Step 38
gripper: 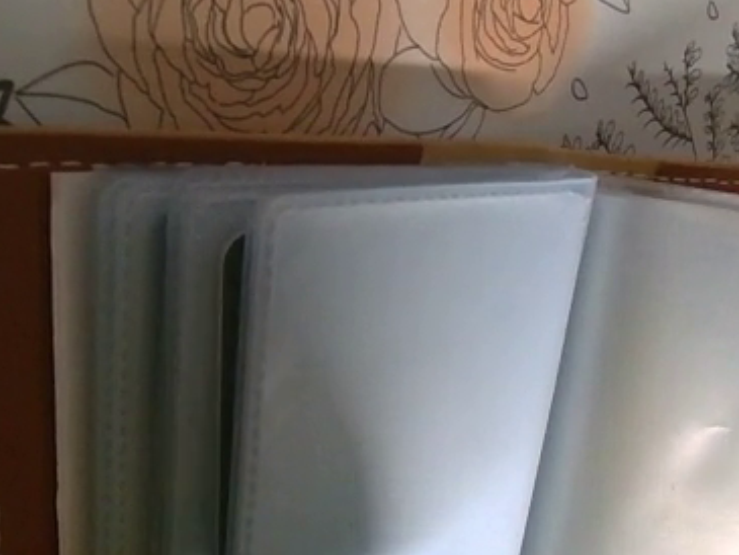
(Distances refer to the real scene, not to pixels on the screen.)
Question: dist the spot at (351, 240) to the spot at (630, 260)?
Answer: 4.9 centimetres

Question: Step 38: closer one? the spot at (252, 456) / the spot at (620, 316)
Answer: the spot at (252, 456)

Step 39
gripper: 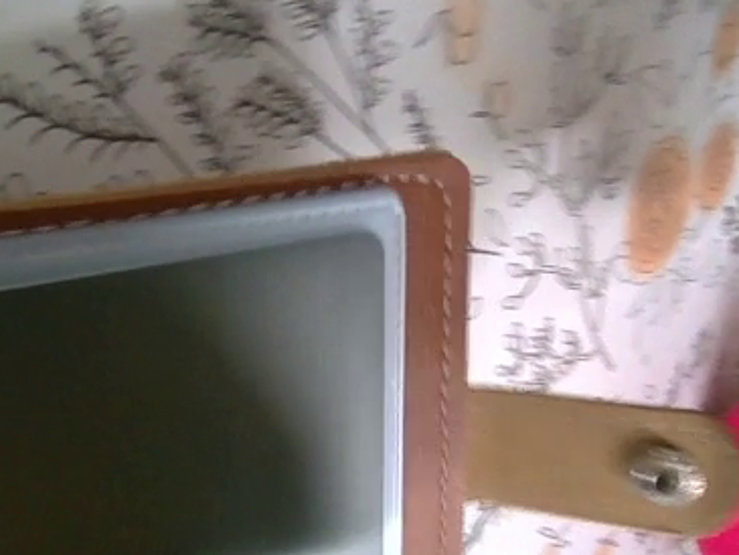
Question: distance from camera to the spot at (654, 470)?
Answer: 11.6 centimetres

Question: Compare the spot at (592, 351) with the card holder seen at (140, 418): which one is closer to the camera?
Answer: the card holder seen at (140, 418)

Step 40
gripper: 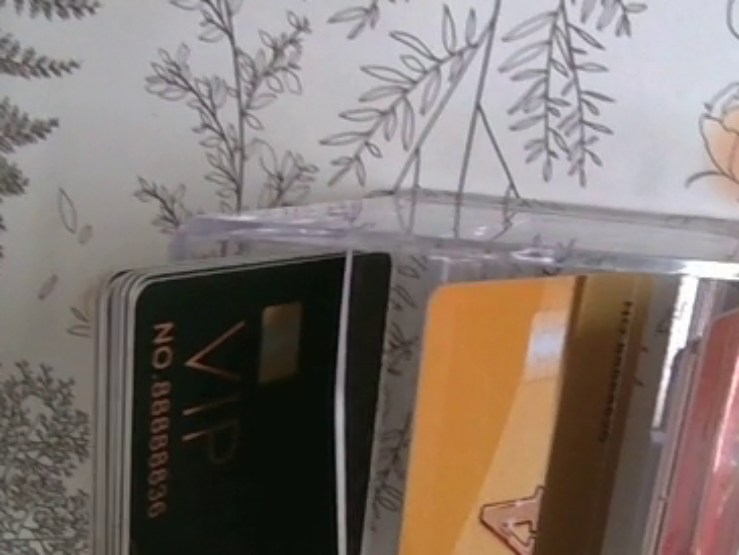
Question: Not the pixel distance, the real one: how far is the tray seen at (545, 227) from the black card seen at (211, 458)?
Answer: 8.0 centimetres

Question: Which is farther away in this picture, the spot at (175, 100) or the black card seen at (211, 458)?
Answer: the spot at (175, 100)

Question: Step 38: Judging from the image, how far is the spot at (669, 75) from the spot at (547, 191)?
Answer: 5.8 centimetres

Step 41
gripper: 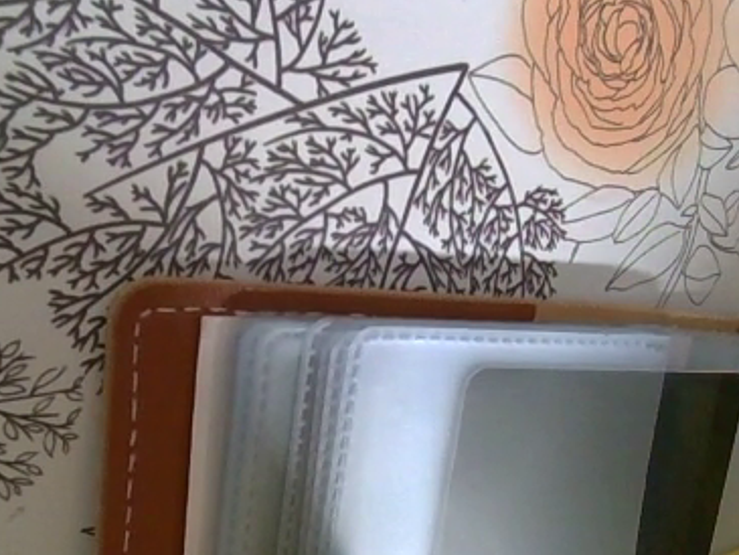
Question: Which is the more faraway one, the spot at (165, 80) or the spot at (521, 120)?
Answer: the spot at (521, 120)

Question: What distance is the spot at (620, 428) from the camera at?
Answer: 11.8 centimetres

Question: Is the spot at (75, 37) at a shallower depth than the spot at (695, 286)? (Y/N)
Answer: Y

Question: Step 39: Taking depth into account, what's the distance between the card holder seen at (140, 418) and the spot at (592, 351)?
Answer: 15.7 centimetres

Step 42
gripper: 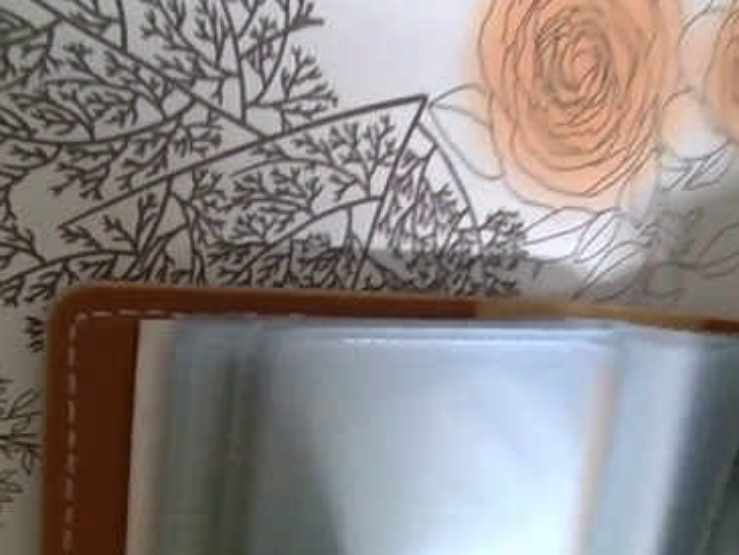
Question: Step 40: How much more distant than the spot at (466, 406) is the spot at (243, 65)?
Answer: 5.0 centimetres

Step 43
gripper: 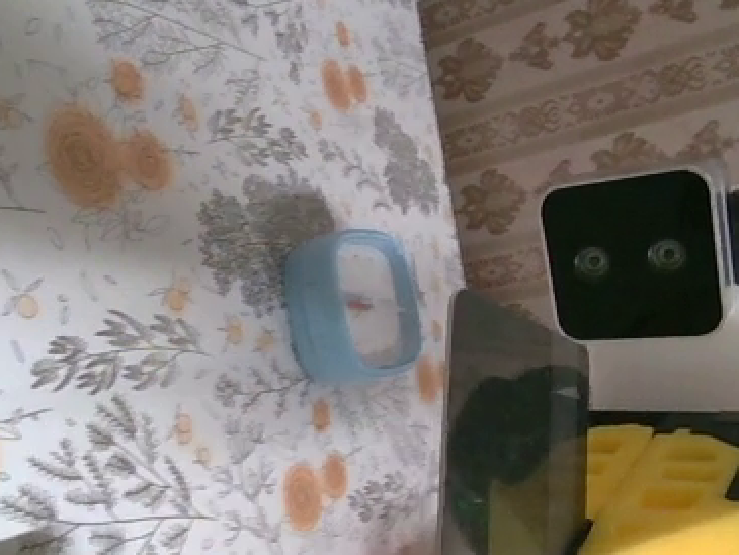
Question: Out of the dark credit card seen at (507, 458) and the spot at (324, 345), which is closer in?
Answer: the dark credit card seen at (507, 458)

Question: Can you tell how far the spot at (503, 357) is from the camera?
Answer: 11.0 centimetres

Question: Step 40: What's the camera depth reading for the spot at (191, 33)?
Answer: 16.0 centimetres

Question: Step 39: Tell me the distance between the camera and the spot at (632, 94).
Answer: 20.0 centimetres

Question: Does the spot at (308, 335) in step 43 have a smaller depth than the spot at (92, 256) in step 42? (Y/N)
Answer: N

